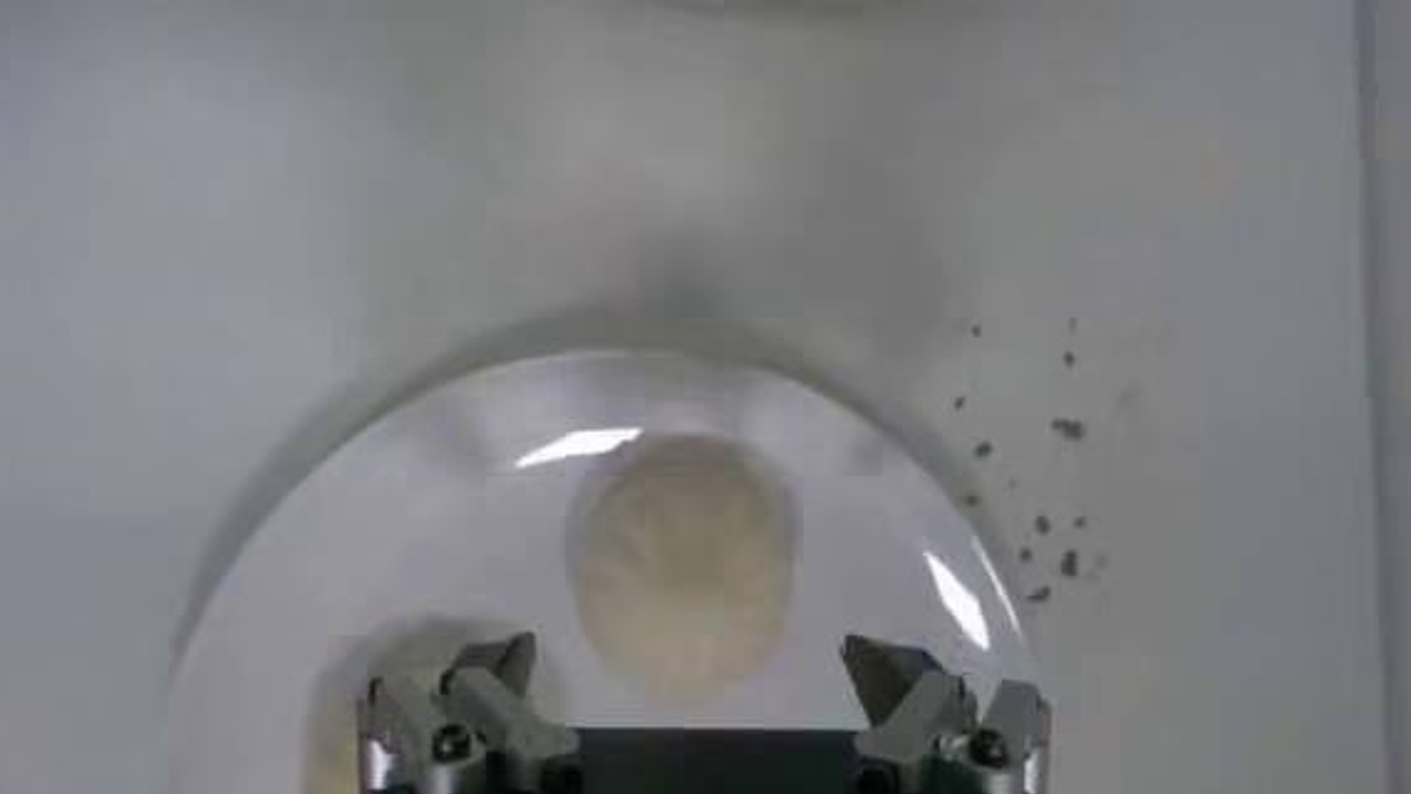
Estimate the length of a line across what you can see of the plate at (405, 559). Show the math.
Physical size ≈ 27.4 cm
Opposite edges: (169, 731), (920, 467)
Apparent size = √((920 - 169)² + (731 - 467)²) = 796 px
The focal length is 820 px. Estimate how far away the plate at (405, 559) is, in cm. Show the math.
Distance from the camera = focal length × physical size / apparent size = 820 × 27.4 / 796 = 28.2 cm
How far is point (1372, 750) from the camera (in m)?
0.364
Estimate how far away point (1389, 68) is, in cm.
37.0
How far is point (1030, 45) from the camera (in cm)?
35.4
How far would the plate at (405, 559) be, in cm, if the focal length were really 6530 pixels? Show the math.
Distance from the camera = focal length × physical size / apparent size = 6530 × 27.4 / 796 = 224.8 cm
